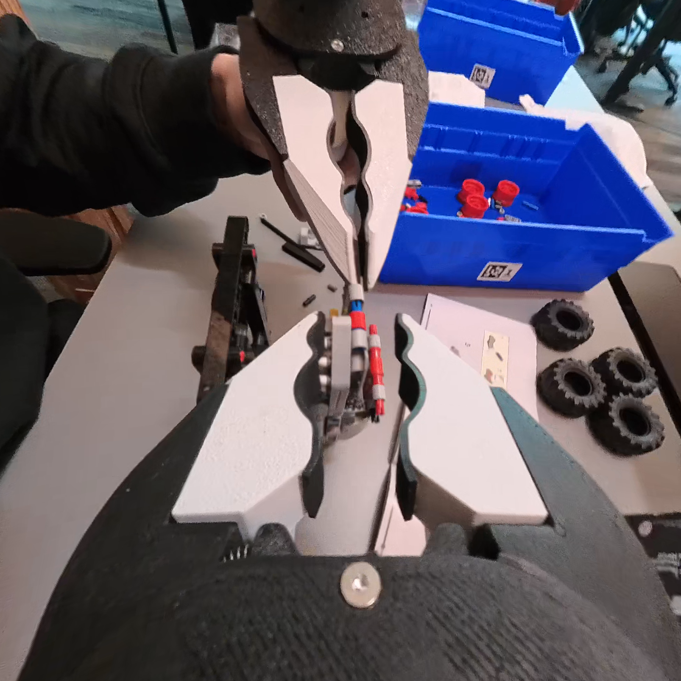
[INFO] the spot at <20, 383> z distance from camera: 26.7 cm
[INFO] depth to the spot at <5, 561>: 23.0 cm
[INFO] distance camera to the spot at <436, 642>: 4.3 cm
[INFO] nearer to lens (the spot at <120, 13> / the spot at <597, 466>): the spot at <597, 466>
[INFO] far object the spot at <131, 247> vs the spot at <123, 514>: the spot at <131, 247>
[INFO] direct distance the spot at <123, 514>–the spot at <597, 466>: 36.6 cm
[INFO] 3D distance between the spot at <131, 247> and the spot at <20, 383>: 17.1 cm
